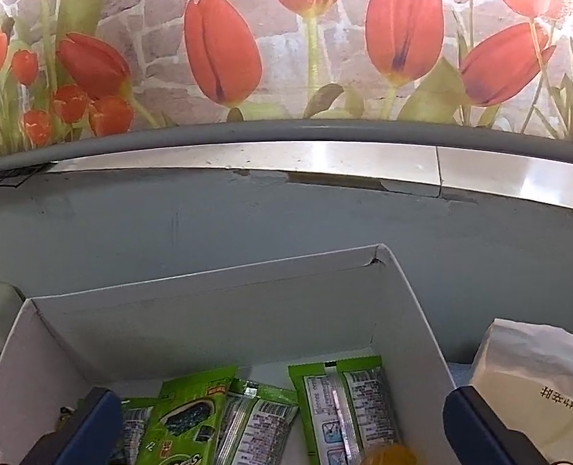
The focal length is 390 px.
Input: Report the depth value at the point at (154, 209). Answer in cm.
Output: 43.5
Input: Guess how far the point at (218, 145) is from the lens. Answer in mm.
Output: 422
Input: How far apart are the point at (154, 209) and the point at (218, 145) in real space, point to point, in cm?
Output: 10.4
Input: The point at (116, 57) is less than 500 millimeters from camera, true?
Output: Yes.
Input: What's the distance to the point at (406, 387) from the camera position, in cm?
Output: 24.7
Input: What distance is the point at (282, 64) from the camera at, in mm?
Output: 289
